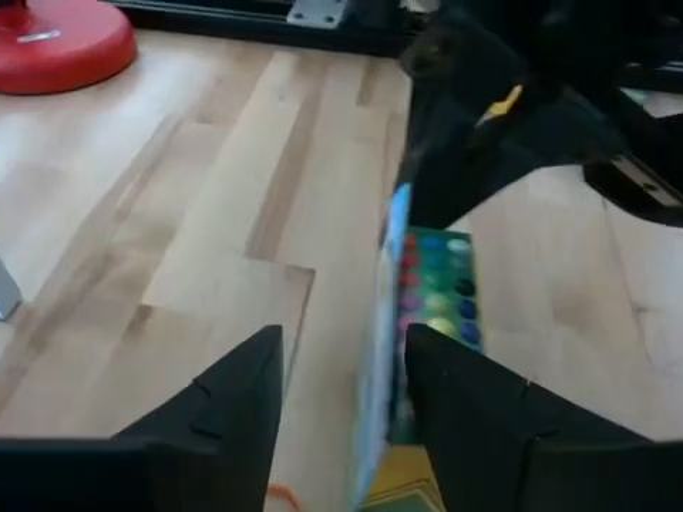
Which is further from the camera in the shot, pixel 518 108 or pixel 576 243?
pixel 576 243

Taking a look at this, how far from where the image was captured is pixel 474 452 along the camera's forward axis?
0.248 feet

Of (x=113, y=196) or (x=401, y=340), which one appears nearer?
(x=401, y=340)

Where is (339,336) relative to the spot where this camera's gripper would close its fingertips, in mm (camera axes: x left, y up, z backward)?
(3, -21, -124)

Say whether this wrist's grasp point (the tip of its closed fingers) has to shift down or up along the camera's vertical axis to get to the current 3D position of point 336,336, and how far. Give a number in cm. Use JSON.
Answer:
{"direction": "down", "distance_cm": 2.1}

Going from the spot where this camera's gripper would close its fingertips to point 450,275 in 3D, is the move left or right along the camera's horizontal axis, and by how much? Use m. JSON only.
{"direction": "right", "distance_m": 0.030}

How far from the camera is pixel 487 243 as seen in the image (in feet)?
0.948

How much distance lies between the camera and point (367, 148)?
34.7cm

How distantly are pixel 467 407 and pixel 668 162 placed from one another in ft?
0.477

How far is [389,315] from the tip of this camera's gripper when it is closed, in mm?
17

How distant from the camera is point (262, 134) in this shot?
349 mm

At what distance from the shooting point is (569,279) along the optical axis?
0.274 meters

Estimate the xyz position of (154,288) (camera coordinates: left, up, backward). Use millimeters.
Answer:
(102, -17, -243)

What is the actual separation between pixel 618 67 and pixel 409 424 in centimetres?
13.5

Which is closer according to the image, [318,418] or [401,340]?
[401,340]

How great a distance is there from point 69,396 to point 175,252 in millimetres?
95

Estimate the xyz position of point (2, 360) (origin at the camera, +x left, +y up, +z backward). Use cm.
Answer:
(16.2, -5.0, -20.5)

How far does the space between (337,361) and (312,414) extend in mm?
30

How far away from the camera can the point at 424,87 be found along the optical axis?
177mm

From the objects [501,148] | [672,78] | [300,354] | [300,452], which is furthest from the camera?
[672,78]

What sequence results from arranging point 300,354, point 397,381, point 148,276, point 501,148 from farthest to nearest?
point 148,276, point 300,354, point 501,148, point 397,381

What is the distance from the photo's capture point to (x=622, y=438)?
0.203ft

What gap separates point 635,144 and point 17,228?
12.37 inches

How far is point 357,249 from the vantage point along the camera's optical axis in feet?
0.904

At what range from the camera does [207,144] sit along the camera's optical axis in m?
0.335

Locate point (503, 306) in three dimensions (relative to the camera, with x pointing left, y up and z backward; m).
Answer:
(-0.087, -0.027, -0.257)

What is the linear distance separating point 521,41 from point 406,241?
0.078 m
